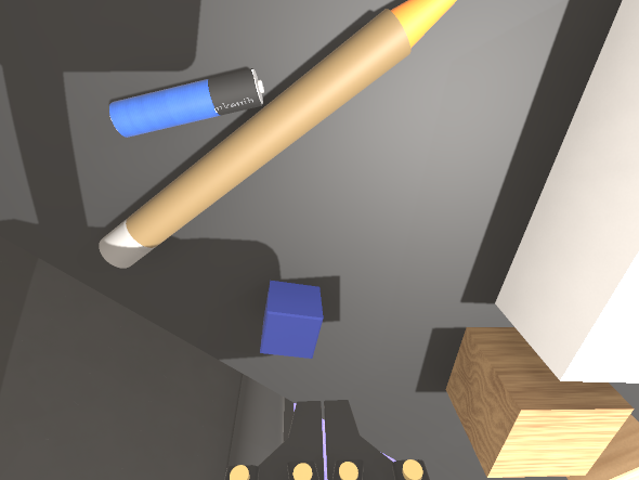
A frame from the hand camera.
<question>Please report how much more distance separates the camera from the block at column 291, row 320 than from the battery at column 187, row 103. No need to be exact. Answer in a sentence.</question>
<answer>In this image, the block at column 291, row 320 is behind the battery at column 187, row 103 by roughly 26 millimeters.</answer>
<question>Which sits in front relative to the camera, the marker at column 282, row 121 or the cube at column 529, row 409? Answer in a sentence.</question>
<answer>Looking at the marker at column 282, row 121 and the cube at column 529, row 409, what sits nearer the lens is the marker.</answer>
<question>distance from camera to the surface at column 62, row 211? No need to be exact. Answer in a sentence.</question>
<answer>The estimated depth of the surface at column 62, row 211 from the camera is 119 millimeters.</answer>
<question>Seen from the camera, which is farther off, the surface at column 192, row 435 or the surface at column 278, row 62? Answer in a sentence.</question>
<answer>Of the two, the surface at column 192, row 435 and the surface at column 278, row 62, the farther is the surface at column 192, row 435.</answer>
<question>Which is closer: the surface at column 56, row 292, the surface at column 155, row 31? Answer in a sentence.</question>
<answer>Comparing how far the surface at column 56, row 292 and the surface at column 155, row 31 are from the camera, the nearer is the surface at column 155, row 31.</answer>
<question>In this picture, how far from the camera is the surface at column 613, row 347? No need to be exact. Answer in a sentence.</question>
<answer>The surface at column 613, row 347 has a depth from the camera of 108 millimeters.</answer>
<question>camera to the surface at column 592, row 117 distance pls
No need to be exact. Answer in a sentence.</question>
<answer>Relative to the camera, the surface at column 592, row 117 sits at a depth of 109 millimeters.</answer>
